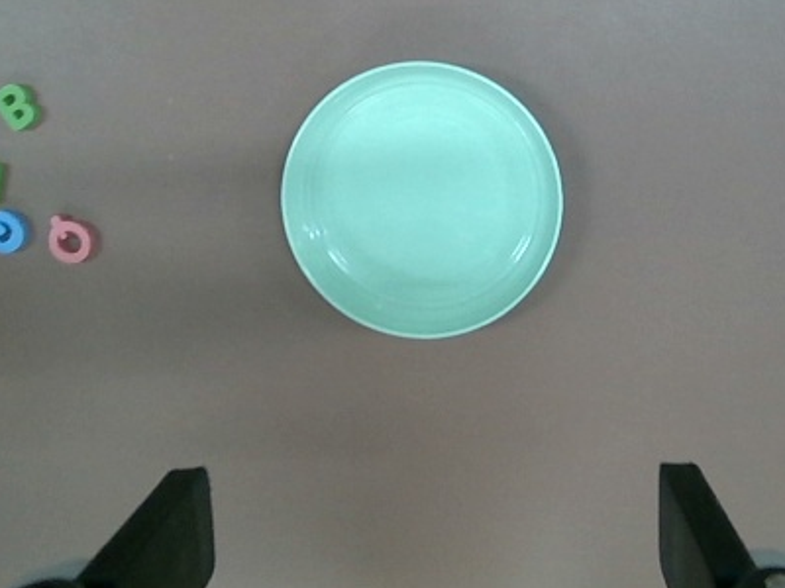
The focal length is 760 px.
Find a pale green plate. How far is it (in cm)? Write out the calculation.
Location: (422, 195)
Edges: (283, 200), (562, 200)
Size in the image = 562 - 283 = 279 px
True size ≈ 19.8 cm
Distance = focal length · true size / size in the image = 760 · 19.8 / 279 = 53.9 cm
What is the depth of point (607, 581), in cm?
61.3
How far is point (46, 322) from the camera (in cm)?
59.0
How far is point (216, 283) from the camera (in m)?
0.579
